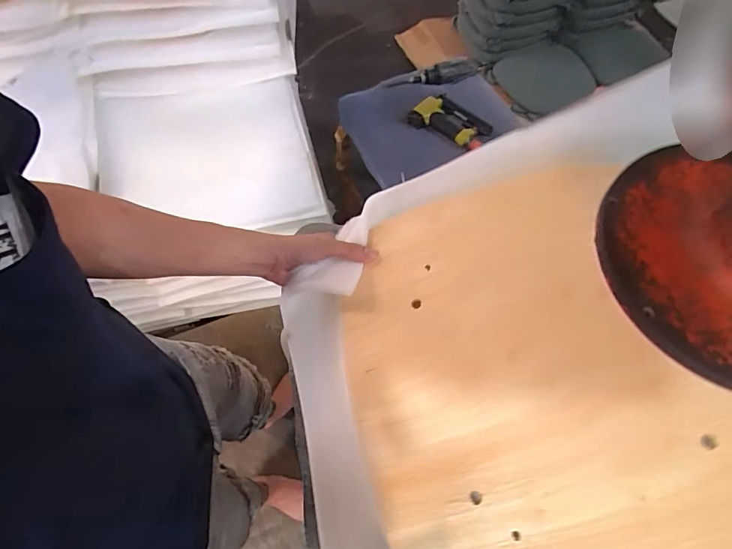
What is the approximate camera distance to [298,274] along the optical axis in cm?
51.2

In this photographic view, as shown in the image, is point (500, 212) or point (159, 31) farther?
point (159, 31)

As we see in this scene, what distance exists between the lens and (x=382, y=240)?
534 mm

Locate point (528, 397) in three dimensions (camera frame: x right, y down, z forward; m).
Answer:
(0.154, 0.116, 0.416)

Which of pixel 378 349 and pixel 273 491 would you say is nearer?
pixel 378 349

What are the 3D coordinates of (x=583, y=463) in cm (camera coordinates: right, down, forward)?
(19.1, 16.6, 38.5)

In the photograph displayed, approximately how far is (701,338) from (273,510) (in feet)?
4.200

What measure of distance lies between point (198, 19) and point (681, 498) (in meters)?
1.366

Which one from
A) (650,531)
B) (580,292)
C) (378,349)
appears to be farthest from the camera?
(378,349)

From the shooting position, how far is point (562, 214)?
45.8 centimetres

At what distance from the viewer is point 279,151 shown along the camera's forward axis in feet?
3.864

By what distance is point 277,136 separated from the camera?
4.063 feet

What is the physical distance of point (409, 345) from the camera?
471 mm

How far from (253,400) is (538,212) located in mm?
570

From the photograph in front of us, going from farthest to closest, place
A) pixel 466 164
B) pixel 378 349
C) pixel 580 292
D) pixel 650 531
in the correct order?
1. pixel 466 164
2. pixel 378 349
3. pixel 580 292
4. pixel 650 531

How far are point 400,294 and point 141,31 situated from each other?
1.142m

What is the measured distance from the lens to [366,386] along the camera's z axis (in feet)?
1.558

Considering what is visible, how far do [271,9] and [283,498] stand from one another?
1.286m

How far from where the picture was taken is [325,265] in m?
0.519

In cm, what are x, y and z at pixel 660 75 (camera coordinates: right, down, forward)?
(30.4, -20.6, 45.3)

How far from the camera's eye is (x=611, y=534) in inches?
14.20

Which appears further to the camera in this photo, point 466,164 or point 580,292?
point 466,164

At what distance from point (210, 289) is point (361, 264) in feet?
3.318
